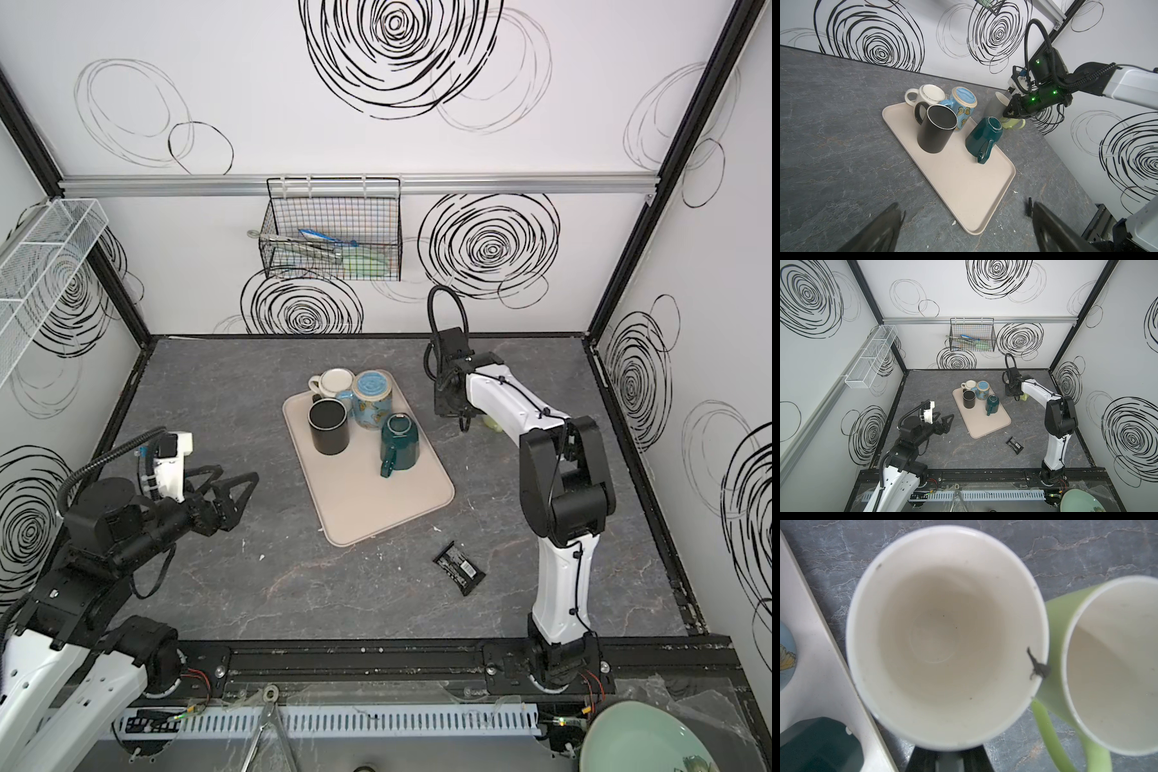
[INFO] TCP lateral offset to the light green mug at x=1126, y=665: right: 12 cm
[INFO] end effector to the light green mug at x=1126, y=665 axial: 3 cm
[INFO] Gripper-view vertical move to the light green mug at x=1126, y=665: up
